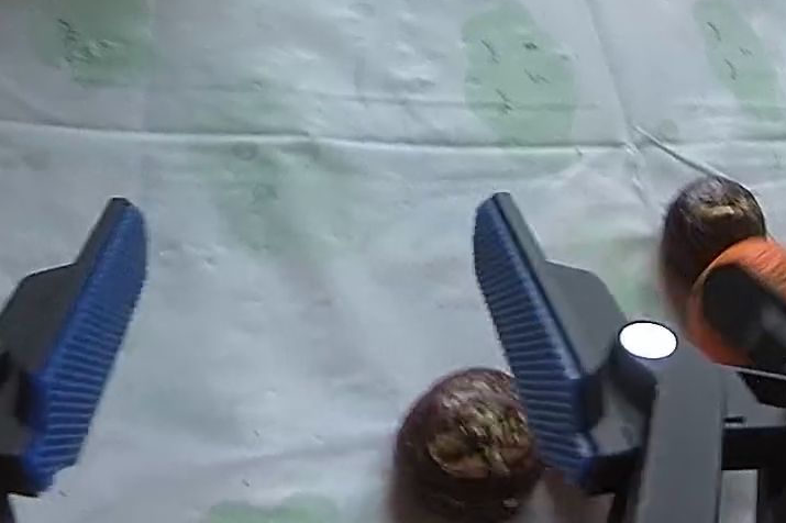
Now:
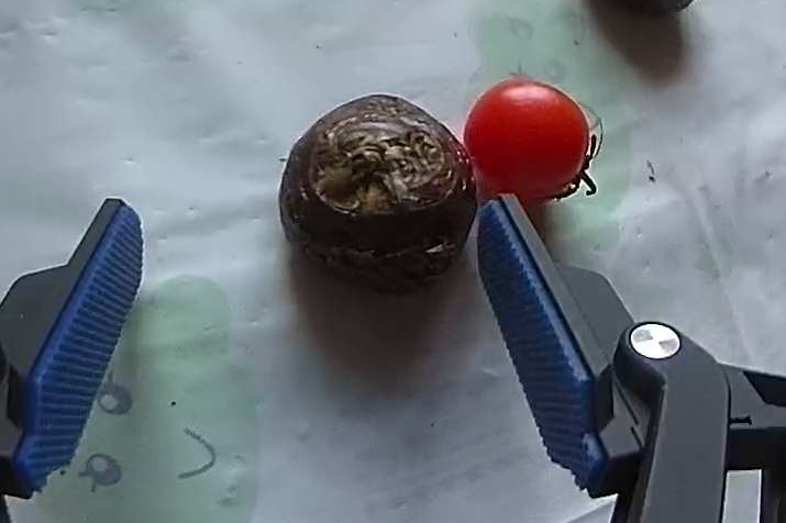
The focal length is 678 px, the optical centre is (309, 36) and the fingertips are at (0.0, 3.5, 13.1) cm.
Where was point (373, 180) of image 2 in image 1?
[477, 451]
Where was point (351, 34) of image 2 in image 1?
[468, 297]
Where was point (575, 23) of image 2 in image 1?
[651, 298]
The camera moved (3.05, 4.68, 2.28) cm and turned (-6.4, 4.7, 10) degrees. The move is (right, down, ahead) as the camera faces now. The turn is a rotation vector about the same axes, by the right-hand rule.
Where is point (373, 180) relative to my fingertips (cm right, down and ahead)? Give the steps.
Match in image 1: (477, 451)
Lens distortion: too large to triangulate
Depth by eye: about 12.0 cm
Right of the camera = (x - centre x) * depth / focal length = (373 - 309) * 12.0 / 678 = 1.1 cm
Down from the camera = (y - centre y) * depth / focal length = (180 - 36) * 12.0 / 678 = 2.5 cm
Offset = (right, down, depth) - fingertips = (1.1, 2.5, 12.0) - (0.0, 3.5, 13.1) = (1.1, -1.0, -1.1) cm
If I closed now, would that point be between the fingertips? maybe
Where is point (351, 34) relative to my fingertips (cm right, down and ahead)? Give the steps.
Match in image 1: (468, 297)
Lens distortion: too large to triangulate
Depth by eye: about 16.7 cm
Right of the camera = (x - centre x) * depth / focal length = (351 - 309) * 16.7 / 678 = 1.0 cm
Down from the camera = (y - centre y) * depth / focal length = (34 - 36) * 16.7 / 678 = 0.0 cm
Offset = (right, down, depth) - fingertips = (1.0, 0.0, 16.7) - (0.0, 3.5, 13.1) = (1.0, -3.5, 3.6) cm
If I closed now, would that point be between the fingertips? no
